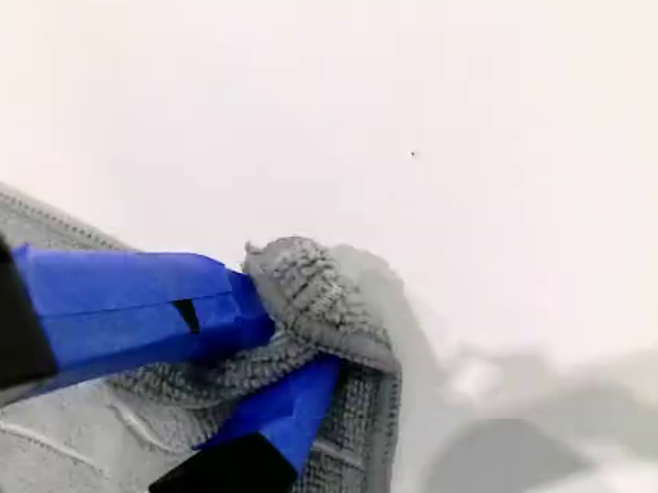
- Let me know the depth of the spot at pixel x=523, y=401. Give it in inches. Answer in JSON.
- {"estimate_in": 4.9}
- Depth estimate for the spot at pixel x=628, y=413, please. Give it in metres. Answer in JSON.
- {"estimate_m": 0.117}
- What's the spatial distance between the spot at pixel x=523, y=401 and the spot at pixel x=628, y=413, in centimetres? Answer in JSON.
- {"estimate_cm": 1.8}
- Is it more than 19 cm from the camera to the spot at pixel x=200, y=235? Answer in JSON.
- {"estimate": false}
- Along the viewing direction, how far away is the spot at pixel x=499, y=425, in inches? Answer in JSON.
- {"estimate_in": 5.1}
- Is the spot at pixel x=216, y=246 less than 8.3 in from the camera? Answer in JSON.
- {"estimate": true}
